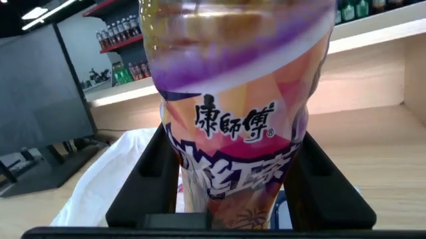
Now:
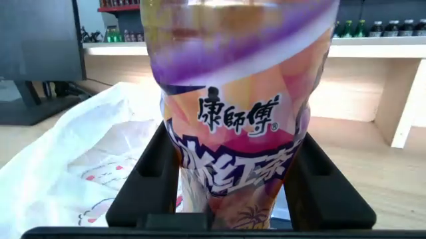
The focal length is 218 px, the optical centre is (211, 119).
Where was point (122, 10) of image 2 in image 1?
[122, 45]
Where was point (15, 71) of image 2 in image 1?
[34, 139]
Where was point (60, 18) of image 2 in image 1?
[60, 81]
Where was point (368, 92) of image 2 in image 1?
[386, 74]
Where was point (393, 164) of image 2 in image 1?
out of view
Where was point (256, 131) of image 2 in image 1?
moved
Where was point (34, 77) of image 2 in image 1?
[52, 141]
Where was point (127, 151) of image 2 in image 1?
hidden
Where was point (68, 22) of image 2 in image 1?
[68, 83]
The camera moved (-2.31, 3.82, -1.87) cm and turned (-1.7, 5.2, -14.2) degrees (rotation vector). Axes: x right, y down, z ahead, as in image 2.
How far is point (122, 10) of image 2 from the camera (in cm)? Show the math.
In image 1: (122, 45)
Lens distortion: small
Without the rotation = (122, 45) rotated by (1.7, -5.2, 14.2) degrees = (120, 12)
Shift in x = 120 - 122 = -2 px, too small to triangulate
Depth by eye ≈ 193.7 cm
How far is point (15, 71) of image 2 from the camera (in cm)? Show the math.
In image 1: (34, 139)
Lens distortion: small
Without the rotation = (34, 139) rotated by (1.7, -5.2, 14.2) degrees = (0, 84)
Shift in x = 0 - 15 = -15 px
Pixels from centre = 0 - 211 = -211 px
Depth = (focal length * move right - pixels from centre * move ahead) / shift = (218 * (-2.31) - (-211) * (-1.87)) / (-15) = (-503.58 - 394.57) / (-15) = -898.15 / (-15) = 59.9 cm
